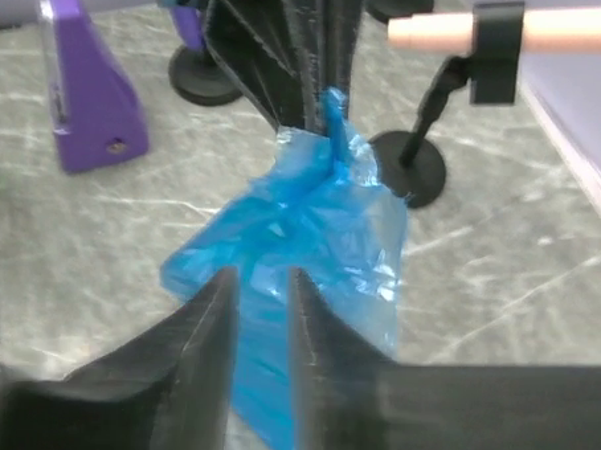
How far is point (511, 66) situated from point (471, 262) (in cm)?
23.4

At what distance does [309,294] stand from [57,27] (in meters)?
0.453

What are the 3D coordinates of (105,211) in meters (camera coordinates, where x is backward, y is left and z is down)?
(-0.594, 0.226, -0.016)

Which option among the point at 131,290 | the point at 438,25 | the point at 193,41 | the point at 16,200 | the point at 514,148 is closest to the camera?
the point at 438,25

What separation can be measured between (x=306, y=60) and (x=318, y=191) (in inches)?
1.74

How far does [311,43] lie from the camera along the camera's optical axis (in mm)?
172

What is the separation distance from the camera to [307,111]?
181mm

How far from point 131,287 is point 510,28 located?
440 mm

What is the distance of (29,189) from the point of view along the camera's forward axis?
599 millimetres

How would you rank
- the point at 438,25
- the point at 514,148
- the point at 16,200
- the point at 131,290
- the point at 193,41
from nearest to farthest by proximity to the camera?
1. the point at 438,25
2. the point at 131,290
3. the point at 16,200
4. the point at 193,41
5. the point at 514,148

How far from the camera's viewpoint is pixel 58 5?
462 mm

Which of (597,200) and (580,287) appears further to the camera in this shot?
(597,200)

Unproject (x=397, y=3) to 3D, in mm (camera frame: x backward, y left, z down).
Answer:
(-779, -146, -333)

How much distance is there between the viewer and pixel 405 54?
75.0 centimetres

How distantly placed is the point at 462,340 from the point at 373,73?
0.381m

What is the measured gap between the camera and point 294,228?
0.179 m

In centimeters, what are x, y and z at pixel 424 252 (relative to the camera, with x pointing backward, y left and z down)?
(-60.6, -14.2, 3.1)

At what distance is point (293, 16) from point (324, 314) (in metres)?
0.105

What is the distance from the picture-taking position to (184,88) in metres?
0.670

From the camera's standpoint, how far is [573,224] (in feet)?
2.106

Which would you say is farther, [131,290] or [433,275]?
[433,275]

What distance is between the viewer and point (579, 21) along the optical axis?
420 millimetres

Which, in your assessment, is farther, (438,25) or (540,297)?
(540,297)
